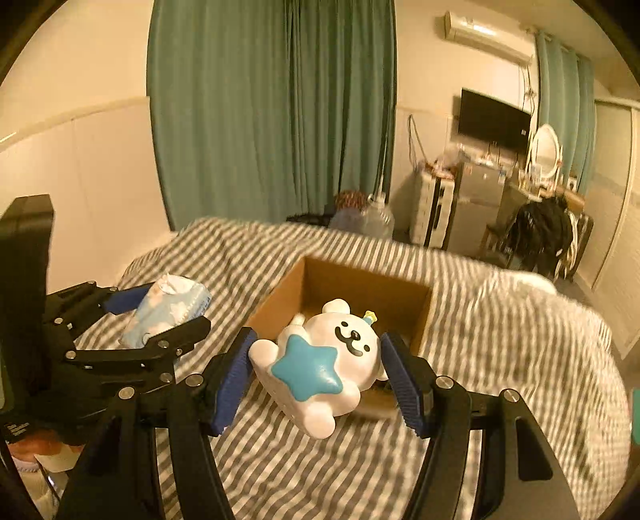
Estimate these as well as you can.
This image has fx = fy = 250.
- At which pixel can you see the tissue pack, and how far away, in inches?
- x=168, y=312, 5.9 in
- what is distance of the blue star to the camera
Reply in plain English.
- About 3.6 in from the camera.
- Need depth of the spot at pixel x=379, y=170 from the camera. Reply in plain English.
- It's roughly 86.1 in from the lens.
